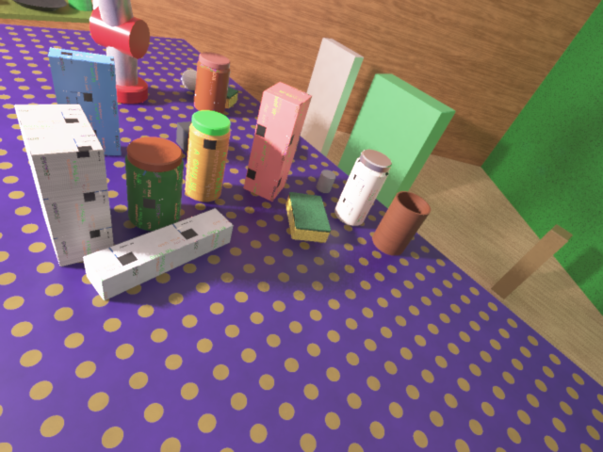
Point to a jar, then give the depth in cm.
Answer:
(212,82), 82.7 cm

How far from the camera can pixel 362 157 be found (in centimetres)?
62.4

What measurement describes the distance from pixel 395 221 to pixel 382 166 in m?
0.104

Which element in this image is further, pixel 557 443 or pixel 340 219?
pixel 340 219

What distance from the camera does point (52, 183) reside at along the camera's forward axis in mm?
377

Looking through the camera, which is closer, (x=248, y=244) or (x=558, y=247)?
(x=248, y=244)

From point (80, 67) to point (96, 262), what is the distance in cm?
32.9

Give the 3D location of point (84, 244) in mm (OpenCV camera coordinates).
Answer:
(-289, 24, 454)

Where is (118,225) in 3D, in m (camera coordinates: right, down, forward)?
(-0.287, -0.001, 0.535)

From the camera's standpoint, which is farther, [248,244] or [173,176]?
[248,244]

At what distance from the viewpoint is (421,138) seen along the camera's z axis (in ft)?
6.949

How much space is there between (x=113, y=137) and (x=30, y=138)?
0.287 metres

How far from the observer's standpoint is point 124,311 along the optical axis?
1.430 ft

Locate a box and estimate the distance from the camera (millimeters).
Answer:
(155,252), 466 millimeters

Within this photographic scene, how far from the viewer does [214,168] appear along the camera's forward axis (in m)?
0.582

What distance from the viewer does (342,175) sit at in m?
0.848

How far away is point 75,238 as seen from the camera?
441 millimetres

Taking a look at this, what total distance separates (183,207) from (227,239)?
0.112 metres

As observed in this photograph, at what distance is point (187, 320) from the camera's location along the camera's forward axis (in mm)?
450
